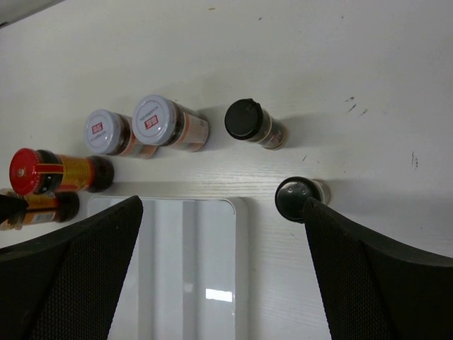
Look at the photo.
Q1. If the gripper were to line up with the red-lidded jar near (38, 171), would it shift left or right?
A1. Left for the red-lidded jar near (38, 171).

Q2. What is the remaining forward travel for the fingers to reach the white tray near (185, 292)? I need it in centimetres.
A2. That'd be 4.0 cm.

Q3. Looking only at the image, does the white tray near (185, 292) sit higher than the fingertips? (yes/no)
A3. No.

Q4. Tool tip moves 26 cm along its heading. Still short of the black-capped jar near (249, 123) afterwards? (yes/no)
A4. No

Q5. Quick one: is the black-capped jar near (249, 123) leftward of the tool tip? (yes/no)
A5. No

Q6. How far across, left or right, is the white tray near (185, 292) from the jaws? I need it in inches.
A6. It comes to 2.5 in left.

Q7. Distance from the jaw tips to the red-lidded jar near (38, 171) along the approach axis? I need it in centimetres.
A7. About 15.2 cm, forward only.

